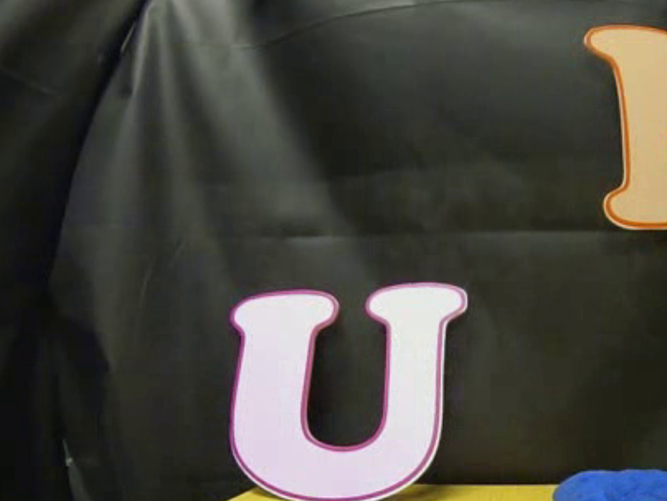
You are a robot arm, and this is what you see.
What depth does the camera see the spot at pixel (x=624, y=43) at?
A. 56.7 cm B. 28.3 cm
A. 56.7 cm
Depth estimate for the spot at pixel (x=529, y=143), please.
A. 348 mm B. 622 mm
B. 622 mm
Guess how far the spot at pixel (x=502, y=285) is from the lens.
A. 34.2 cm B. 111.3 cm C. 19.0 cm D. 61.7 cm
D. 61.7 cm
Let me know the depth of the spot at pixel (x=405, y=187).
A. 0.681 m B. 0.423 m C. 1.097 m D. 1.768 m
A. 0.681 m
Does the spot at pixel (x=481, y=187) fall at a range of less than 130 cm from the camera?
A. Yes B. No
A. Yes
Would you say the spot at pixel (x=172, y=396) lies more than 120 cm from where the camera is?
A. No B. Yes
A. No
